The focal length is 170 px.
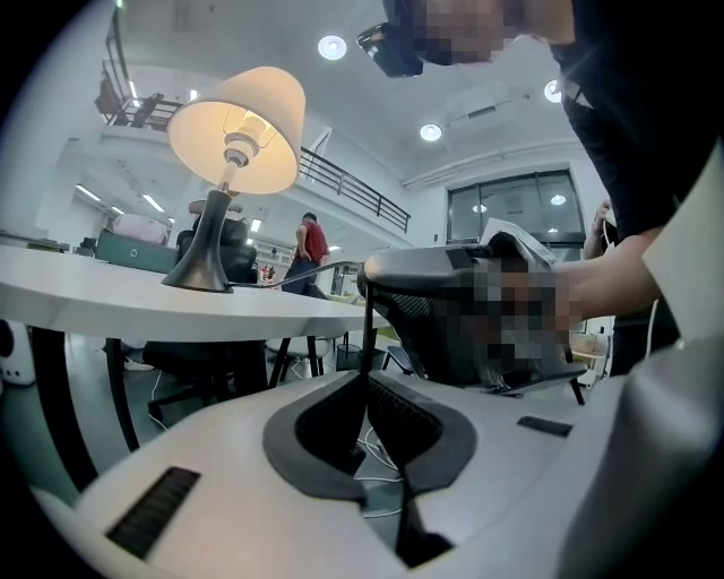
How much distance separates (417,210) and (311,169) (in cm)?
322.4

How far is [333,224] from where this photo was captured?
3808 mm

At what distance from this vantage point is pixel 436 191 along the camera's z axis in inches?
171.62

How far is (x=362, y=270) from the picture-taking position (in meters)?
0.12

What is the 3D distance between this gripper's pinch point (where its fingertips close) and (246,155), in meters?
0.32

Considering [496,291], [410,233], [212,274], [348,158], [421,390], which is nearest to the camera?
[421,390]

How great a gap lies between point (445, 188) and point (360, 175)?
240.6 centimetres

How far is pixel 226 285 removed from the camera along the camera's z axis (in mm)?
189

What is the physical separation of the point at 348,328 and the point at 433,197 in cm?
544.5

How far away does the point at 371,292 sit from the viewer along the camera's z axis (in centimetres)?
11.7

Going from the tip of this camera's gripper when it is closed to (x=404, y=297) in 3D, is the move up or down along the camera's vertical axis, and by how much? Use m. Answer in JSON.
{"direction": "up", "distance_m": 0.047}

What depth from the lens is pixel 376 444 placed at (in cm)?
72.1

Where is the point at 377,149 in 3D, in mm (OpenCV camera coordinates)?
(397, -3812, 3906)

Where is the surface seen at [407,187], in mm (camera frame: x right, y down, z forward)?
(1411, -3211, 4814)

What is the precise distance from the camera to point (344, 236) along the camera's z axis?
177.41 inches

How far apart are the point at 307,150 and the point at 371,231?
2.35 m

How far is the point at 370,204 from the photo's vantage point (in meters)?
4.11

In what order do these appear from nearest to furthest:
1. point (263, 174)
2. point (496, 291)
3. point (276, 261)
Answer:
1. point (496, 291)
2. point (263, 174)
3. point (276, 261)

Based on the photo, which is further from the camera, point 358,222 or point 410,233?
point 410,233

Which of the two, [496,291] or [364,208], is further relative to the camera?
[364,208]

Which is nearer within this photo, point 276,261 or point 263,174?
point 263,174

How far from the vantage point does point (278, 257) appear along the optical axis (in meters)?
2.95

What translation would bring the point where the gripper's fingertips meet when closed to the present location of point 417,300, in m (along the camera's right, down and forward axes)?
(0.033, -0.046, 0.012)

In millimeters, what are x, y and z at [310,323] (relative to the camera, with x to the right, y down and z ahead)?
(-40, 27, 128)

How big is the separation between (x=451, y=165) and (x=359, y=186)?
8.247 ft

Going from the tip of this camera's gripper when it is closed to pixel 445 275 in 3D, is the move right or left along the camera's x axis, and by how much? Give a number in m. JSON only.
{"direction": "right", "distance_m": 0.045}

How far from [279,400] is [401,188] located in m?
5.88
